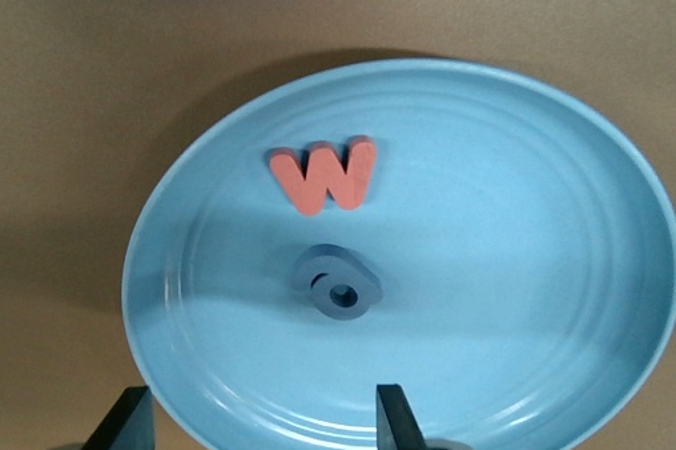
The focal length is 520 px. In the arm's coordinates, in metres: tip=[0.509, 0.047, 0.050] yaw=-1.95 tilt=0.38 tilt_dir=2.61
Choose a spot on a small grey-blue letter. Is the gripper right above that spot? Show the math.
Small grey-blue letter: pixel (338, 285)
Where the gripper would land: (277, 303)
Error right in the picture ≈ 0.024 m
Error up in the picture ≈ 0.012 m
Picture right, in the arm's axes = (cos(yaw), sin(yaw)) = (cos(-1.95), sin(-1.95)) = (-0.370, -0.929)
Picture up, in the arm's axes = (-sin(yaw), cos(yaw)) = (0.929, -0.370)
Move = error right · picture right + error up · picture up = 0.024 · (-0.370, -0.929) + 0.012 · (0.929, -0.370) = (0.002, -0.027) m
Goal = tip + move = (0.509, 0.047) + (0.002, -0.027) = (0.511, 0.020) m
Length of the move = √(0.002² + (-0.027)²) = 0.027 m
Lined up (within 0.02 m)? 0.027 ≥ 0.02, so no
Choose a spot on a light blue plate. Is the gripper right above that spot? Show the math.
Light blue plate: pixel (508, 334)
Where the gripper would land: (277, 303)
Error right in the picture ≈ 0.096 m
Error up in the picture ≈ -0.013 m
Picture right, in the arm's axes = (cos(yaw), sin(yaw)) = (cos(-1.95), sin(-1.95)) = (-0.370, -0.929)
Picture up, in the arm's axes = (-sin(yaw), cos(yaw)) = (0.929, -0.370)
Move = error right · picture right + error up · picture up = 0.096 · (-0.370, -0.929) + (-0.013) · (0.929, -0.370) = (-0.048, -0.084) m
Goal = tip + move = (0.509, 0.047) + (-0.048, -0.084) = (0.461, -0.037) m
Length of the move = √((-0.048)² + (-0.084)²) = 0.097 m
Lined up (within 0.02 m)? 0.097 ≥ 0.02, so no
